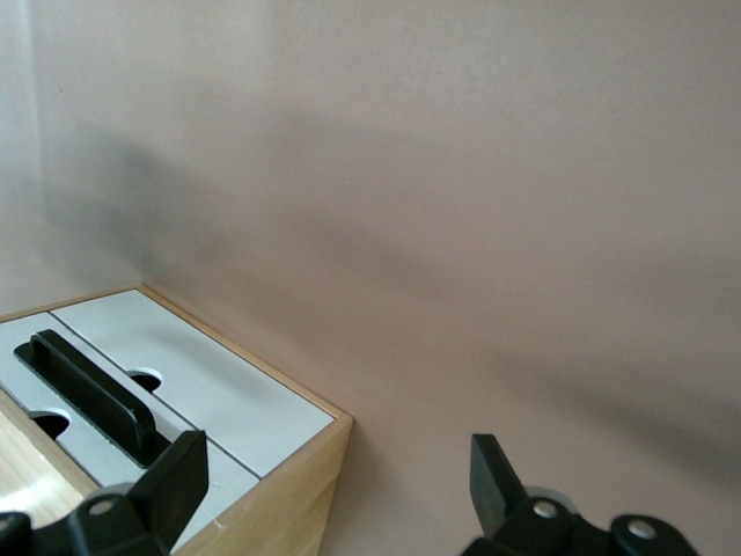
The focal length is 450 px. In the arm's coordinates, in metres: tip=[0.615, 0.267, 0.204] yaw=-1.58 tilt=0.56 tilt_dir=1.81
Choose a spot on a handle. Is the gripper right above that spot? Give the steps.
Handle: pixel (109, 405)
Where the gripper would land: (495, 304)
Gap right in the picture ≈ -0.260 m
Gap up in the picture ≈ -0.083 m
Picture right, in the arm's axes = (cos(yaw), sin(yaw)) = (cos(-1.58), sin(-1.58)) = (-0.009, -1.000)
Picture up, in the arm's axes = (-sin(yaw), cos(yaw)) = (1.000, -0.009)
Move = gap right * picture right + gap up * picture up = -0.260 * (-0.009, -1.000) + (-0.083) * (1.000, -0.009) = (-0.081, 0.261) m
Goal = tip + move = (0.615, 0.267) + (-0.081, 0.261) = (0.534, 0.528) m
Length of the move = sqrt((-0.081)^2 + 0.261^2) = 0.273 m
Lined up (within 0.02 m)? 0.273 >= 0.02, so no
